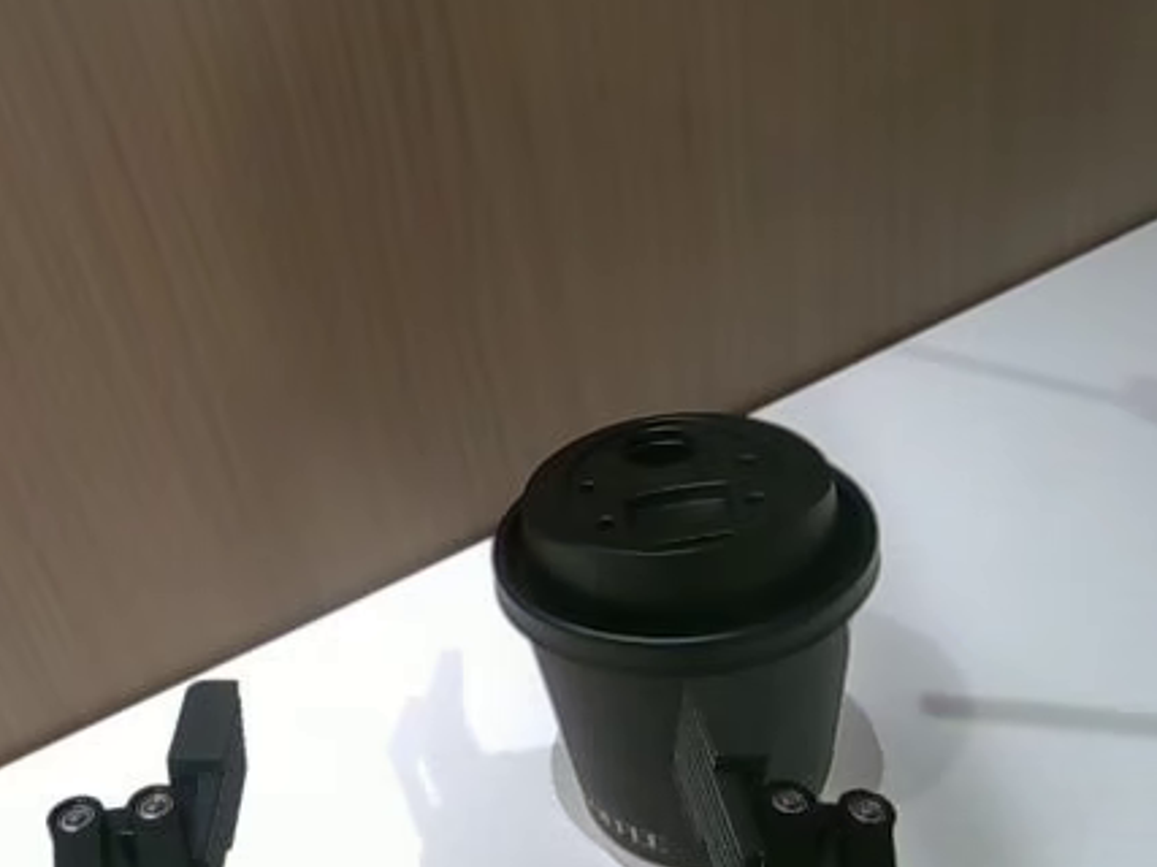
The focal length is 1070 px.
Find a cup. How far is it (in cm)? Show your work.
Position in the image: (686, 556)
Opposite edges: (550, 693), (875, 557)
Size in the image = √((875 − 550)² + (693 − 557)²) = 352 px
Physical size ≈ 7.4 cm
Distance from the camera = focal length × physical size / size in the image = 1070 × 7.4 / 352 = 22.5 cm
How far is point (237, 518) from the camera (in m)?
0.387
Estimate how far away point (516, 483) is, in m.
0.443
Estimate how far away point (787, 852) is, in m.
0.142
